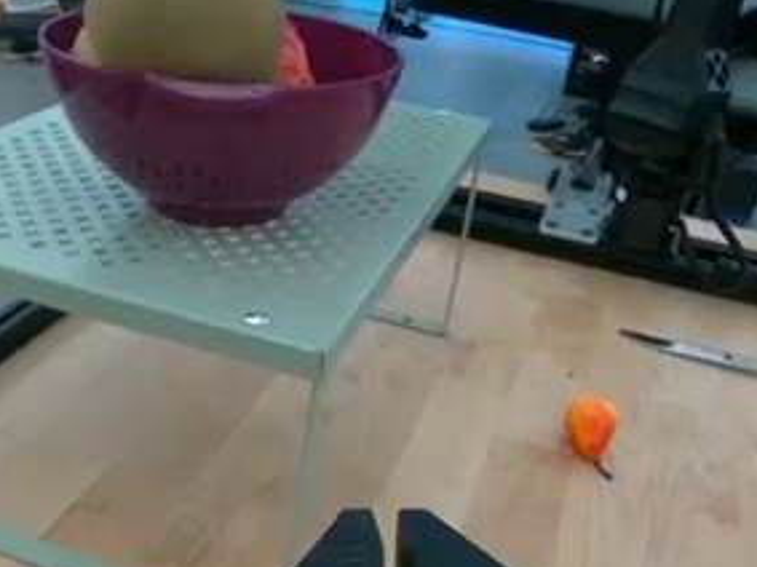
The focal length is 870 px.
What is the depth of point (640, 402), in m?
0.571
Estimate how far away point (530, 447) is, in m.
0.518
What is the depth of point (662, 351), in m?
0.629
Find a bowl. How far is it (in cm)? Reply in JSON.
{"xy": [226, 151], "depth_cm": 31.6}
